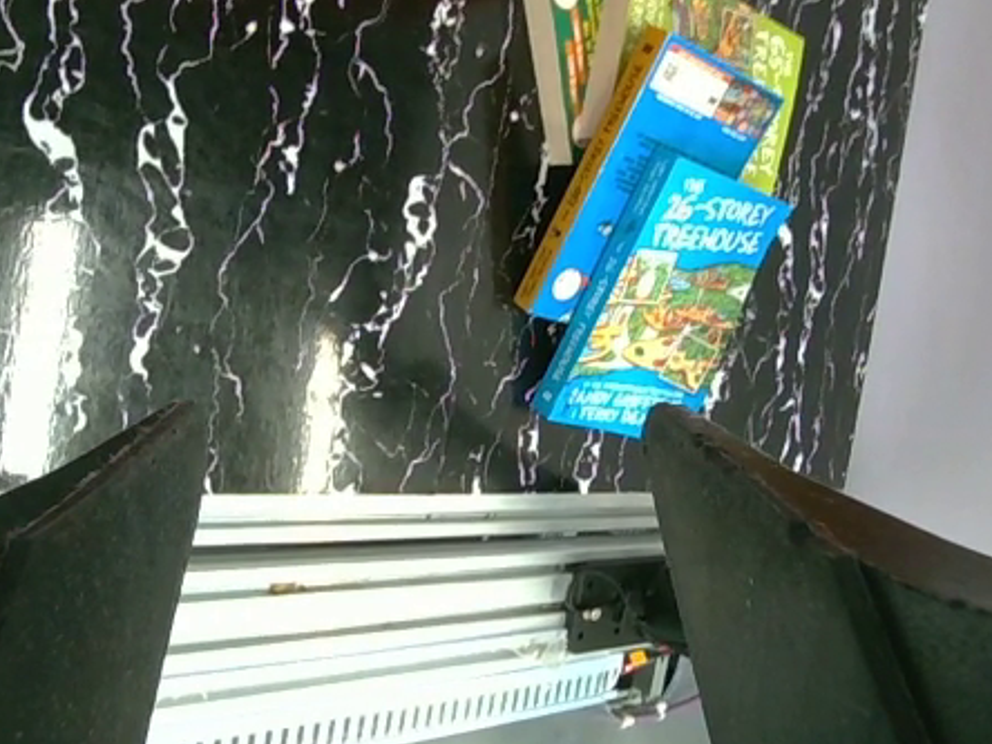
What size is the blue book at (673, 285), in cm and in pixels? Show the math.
Actual span: about 19.6 cm
Edges: (604, 429), (725, 178)
Span in pixels = sqrt((725 - 604)^2 + (429 - 178)^2) = 279 px
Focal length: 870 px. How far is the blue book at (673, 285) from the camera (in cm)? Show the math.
Depth = focal length * actual span / span in pixels = 870 * 19.6 / 279 = 61.1 cm
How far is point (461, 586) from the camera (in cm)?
59.9
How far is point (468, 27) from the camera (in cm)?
55.2
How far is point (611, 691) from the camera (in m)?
0.702
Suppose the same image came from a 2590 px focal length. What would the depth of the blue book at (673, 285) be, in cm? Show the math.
Depth = focal length * actual span / span in pixels = 2590 * 19.6 / 279 = 181.9 cm
